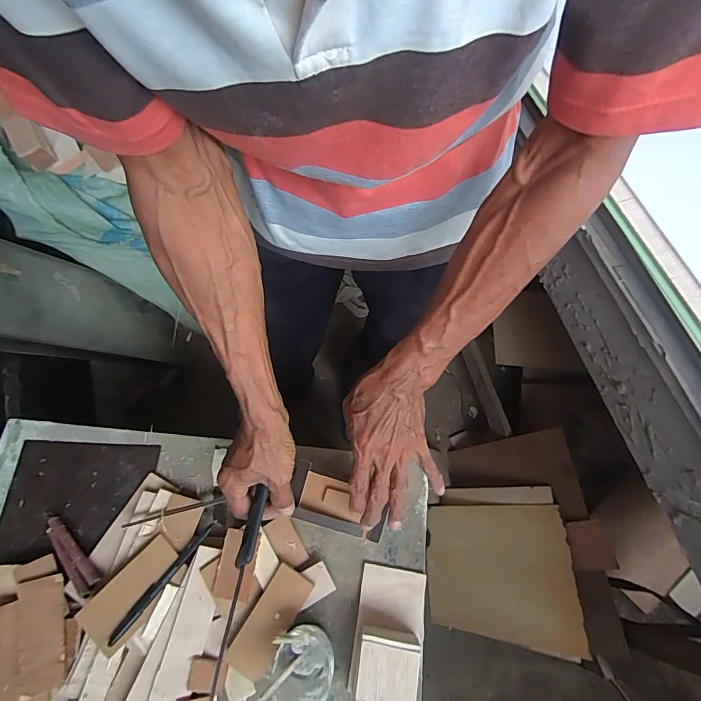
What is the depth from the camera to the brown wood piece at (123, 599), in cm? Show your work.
Edge pixels: (88, 636), (176, 553)
Actual size parallel to the image plane ≈ 13.6 cm
Size in the image = √((176 − 88)² + (636 − 553)²) = 121 px
Focal length ≈ 400 px
Distance from the camera = focal length × actual size / size in the image = 400 × 13.6 / 121 = 45.0 cm
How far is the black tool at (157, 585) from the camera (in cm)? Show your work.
Edge pixels: (215, 522), (107, 645)
Actual size parallel to the image plane ≈ 18.5 cm
Size in the image = √((215 − 107)² + (645 − 522)²) = 164 px
Distance from the camera = focal length × actual size / size in the image = 400 × 18.5 / 164 = 45.1 cm
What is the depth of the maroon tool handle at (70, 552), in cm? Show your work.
Edge pixels: (47, 518), (96, 586)
Actual size parallel to the image plane ≈ 9.9 cm
Size in the image = √((96 − 47)² + (586 − 518)²) = 84 px
Distance from the camera = focal length × actual size / size in the image = 400 × 9.9 / 84 = 47.1 cm
